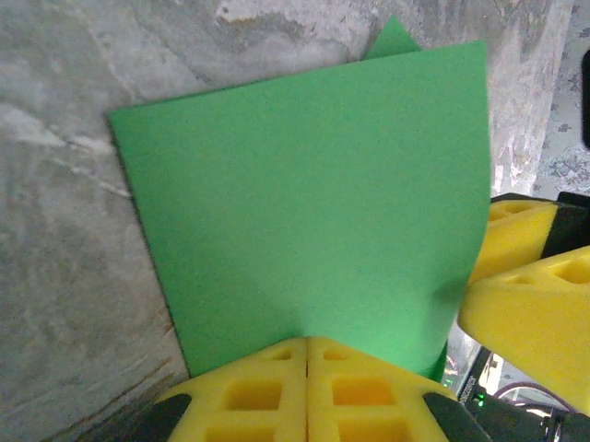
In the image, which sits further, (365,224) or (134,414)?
(365,224)

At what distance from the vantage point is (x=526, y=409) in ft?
1.20

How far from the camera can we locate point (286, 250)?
0.08m

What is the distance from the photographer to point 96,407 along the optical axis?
57 mm

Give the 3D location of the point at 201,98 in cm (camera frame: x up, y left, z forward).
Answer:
(1.9, 1.5, 5.7)

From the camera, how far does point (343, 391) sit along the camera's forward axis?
2.79 inches

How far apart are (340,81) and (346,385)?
6.2 centimetres

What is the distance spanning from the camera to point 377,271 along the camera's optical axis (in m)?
0.10

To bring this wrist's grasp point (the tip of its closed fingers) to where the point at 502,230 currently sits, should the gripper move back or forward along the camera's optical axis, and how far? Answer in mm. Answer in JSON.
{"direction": "forward", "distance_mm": 39}

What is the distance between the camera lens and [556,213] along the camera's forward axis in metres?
0.14

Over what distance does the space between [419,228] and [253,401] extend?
63 millimetres

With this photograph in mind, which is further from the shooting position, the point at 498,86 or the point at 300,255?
the point at 498,86

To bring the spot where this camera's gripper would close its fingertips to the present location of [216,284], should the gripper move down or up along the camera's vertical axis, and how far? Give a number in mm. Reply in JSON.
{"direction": "up", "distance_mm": 23}

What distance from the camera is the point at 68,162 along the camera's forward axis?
0.152 ft

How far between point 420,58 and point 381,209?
1.48 inches

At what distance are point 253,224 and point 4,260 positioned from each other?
0.04 meters

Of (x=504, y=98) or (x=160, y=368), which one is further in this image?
(x=504, y=98)

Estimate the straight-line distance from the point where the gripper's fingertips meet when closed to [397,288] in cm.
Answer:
3.4

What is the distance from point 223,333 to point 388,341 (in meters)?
0.06

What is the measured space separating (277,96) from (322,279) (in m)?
0.04

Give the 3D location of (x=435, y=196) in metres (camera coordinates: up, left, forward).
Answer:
(0.007, -0.038, 0.101)

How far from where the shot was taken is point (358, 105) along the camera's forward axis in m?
0.08

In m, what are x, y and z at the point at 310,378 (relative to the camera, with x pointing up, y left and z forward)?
(-0.030, -0.002, 0.068)

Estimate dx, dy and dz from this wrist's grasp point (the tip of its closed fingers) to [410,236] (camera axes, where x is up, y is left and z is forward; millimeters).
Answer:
(31, -30, 9)

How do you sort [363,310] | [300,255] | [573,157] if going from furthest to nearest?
1. [573,157]
2. [363,310]
3. [300,255]

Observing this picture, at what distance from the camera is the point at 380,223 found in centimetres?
9.4

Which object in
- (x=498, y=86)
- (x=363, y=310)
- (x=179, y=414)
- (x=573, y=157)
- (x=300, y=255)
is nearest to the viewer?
(x=179, y=414)
